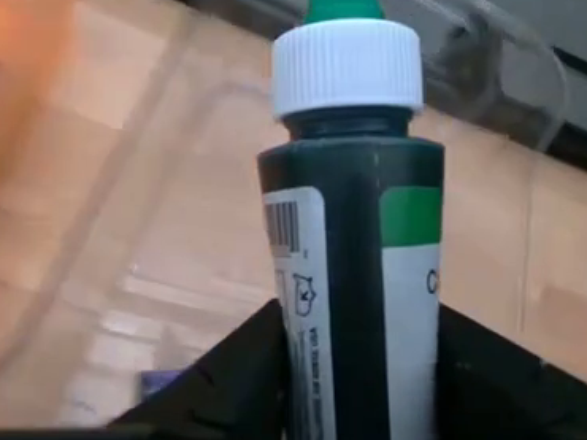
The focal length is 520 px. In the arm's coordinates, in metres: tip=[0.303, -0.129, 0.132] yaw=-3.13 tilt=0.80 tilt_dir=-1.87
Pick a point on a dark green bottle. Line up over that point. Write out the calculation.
Dark green bottle: at (352, 237)
Going straight down, the gripper lands at: (360, 321)
Error right in the picture ≈ -0.015 m
Error up in the picture ≈ 0.004 m
Picture right, in the arm's axes = (cos(yaw), sin(yaw)) = (cos(-3.13), sin(-3.13)) = (-1.000, -0.012)
Picture up, in the arm's axes = (-sin(yaw), cos(yaw)) = (0.012, -1.000)
Move = error right × picture right + error up × picture up = -0.015 × (-1.000, -0.012) + 0.004 × (0.012, -1.000) = (0.015, -0.004) m
Target = tip + move = (0.303, -0.129) + (0.015, -0.004) = (0.318, -0.133) m
Distance to move = √(0.015² + (-0.004)²) = 0.016 m
Lined up already (within 0.02 m)? 0.016 < 0.02, so yes
